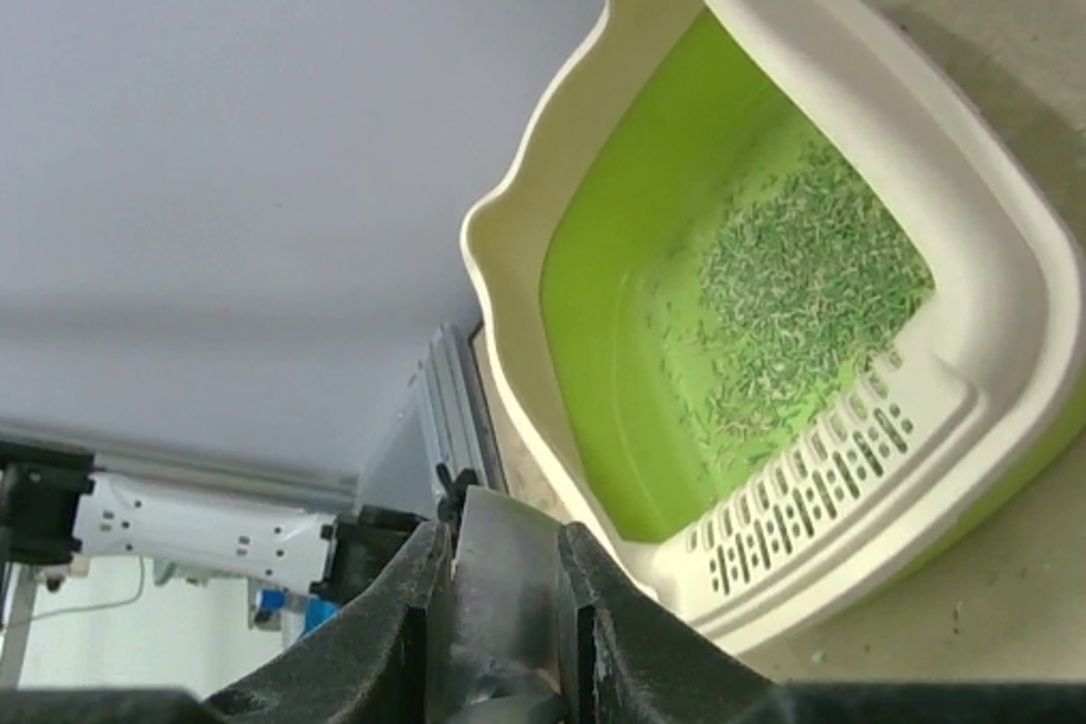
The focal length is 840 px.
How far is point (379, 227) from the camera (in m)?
0.822
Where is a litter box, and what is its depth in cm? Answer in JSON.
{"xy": [798, 332], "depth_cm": 49.2}
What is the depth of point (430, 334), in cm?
94.4
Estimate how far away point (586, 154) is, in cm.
56.9
